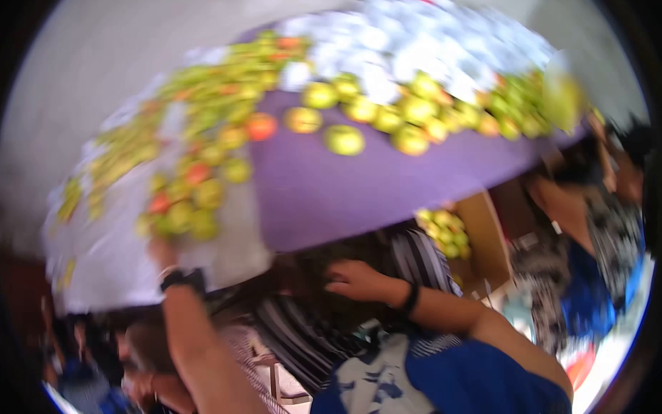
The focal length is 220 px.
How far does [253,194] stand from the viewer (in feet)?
1.421

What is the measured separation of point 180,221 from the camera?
0.402m

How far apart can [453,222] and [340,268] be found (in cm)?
60.5

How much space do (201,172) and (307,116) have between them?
26.9cm

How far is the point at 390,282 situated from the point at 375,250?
38.5cm

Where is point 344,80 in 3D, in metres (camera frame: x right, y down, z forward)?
(0.033, -0.292, 0.445)

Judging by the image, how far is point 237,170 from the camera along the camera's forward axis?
44.6 cm

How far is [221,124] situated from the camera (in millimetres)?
474

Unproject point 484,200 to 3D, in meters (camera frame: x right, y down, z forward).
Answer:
(0.511, -0.020, 0.599)

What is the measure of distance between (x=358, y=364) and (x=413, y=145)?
0.427 m

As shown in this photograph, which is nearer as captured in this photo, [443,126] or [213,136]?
[443,126]

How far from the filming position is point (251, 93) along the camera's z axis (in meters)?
0.490

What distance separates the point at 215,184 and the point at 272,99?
26.7 cm

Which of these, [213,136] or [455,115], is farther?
[213,136]

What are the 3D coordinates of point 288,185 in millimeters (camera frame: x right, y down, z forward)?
(-85, -43, 432)

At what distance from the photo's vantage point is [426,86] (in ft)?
1.354

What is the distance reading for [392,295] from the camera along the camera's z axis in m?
0.325

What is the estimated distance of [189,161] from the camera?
434mm

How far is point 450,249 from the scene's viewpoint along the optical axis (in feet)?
2.438

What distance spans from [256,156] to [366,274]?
32.9 centimetres
